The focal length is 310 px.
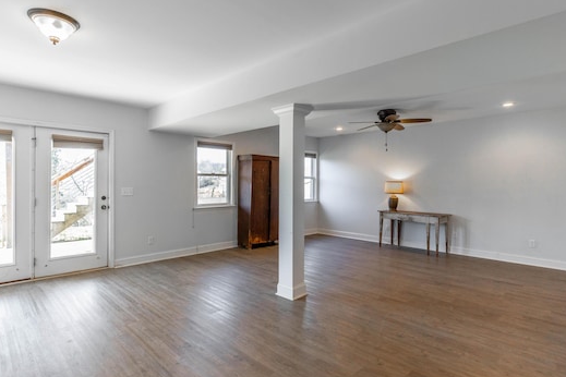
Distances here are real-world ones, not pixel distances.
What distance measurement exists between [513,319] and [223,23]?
3916mm

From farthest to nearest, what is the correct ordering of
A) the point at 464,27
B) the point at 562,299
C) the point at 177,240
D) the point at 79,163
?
the point at 177,240
the point at 79,163
the point at 562,299
the point at 464,27

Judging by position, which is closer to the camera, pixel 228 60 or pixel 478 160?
pixel 228 60

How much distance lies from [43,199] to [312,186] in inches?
233

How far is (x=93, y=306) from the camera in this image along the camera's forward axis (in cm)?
334

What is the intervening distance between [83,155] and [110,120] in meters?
0.69

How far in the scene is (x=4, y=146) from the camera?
389 cm

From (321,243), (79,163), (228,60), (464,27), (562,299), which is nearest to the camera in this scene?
(464,27)

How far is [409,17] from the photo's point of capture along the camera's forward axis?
2235mm

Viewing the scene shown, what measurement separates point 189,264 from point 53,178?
94.2 inches

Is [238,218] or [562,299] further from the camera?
[238,218]

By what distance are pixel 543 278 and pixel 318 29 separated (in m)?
4.74

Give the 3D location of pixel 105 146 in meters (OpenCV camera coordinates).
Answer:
(-2.84, -0.67, 4.81)

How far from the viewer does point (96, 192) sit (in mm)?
4734

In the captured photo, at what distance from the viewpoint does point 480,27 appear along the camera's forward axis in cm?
194

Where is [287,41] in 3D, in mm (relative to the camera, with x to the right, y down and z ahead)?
(31, -1321, 2812)

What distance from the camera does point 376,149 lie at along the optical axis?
7278 millimetres

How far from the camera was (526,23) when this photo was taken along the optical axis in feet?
5.99

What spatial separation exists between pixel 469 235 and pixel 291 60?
4979mm

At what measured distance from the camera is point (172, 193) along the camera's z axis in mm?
5621

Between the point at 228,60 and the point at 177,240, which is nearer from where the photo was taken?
the point at 228,60

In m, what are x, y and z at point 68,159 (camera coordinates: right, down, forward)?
(-3.21, -0.43, 4.47)

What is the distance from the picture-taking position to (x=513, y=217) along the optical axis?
5.60 metres
